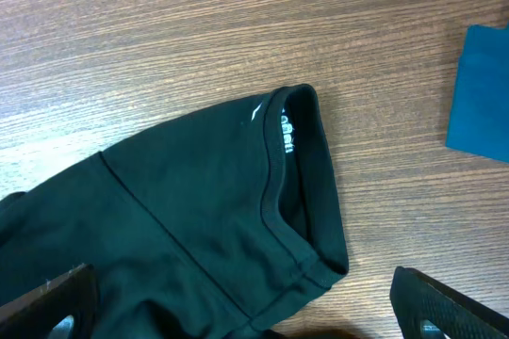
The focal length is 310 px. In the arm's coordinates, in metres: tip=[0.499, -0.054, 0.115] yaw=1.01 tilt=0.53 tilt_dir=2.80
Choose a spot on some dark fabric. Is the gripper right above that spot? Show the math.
Dark fabric: pixel (158, 212)
Where the gripper would land: (273, 233)
Offset right in the picture ≈ -0.087 m
Offset up in the picture ≈ 0.012 m
Picture right, in the arm's axes = (cos(yaw), sin(yaw)) = (cos(1.01), sin(1.01)) = (0.532, 0.847)
Picture up, in the arm's axes = (-sin(yaw), cos(yaw)) = (-0.847, 0.532)
Move = offset right · picture right + offset up · picture up = -0.087 · (0.532, 0.847) + 0.012 · (-0.847, 0.532) = (-0.056, -0.067) m
Goal = tip + move = (0.499, -0.054) + (-0.056, -0.067) = (0.443, -0.121) m
Length of the move = √((-0.056)² + (-0.067)²) = 0.087 m
Lined up (within 0.02 m)? 0.087 ≥ 0.02, so no
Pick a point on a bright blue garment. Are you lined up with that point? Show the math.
Bright blue garment: pixel (502, 121)
Where the gripper would land: (273, 233)
Offset right in the picture ≈ 0.145 m
Offset up in the picture ≈ 0.073 m
Picture right, in the arm's axes = (cos(yaw), sin(yaw)) = (cos(1.01), sin(1.01)) = (0.532, 0.847)
Picture up, in the arm's axes = (-sin(yaw), cos(yaw)) = (-0.847, 0.532)
Move = offset right · picture right + offset up · picture up = 0.145 · (0.532, 0.847) + 0.073 · (-0.847, 0.532) = (0.015, 0.162) m
Goal = tip + move = (0.499, -0.054) + (0.015, 0.162) = (0.514, 0.108) m
Length of the move = √(0.015² + 0.162²) = 0.163 m
Lined up (within 0.02 m)? 0.163 ≥ 0.02, so no
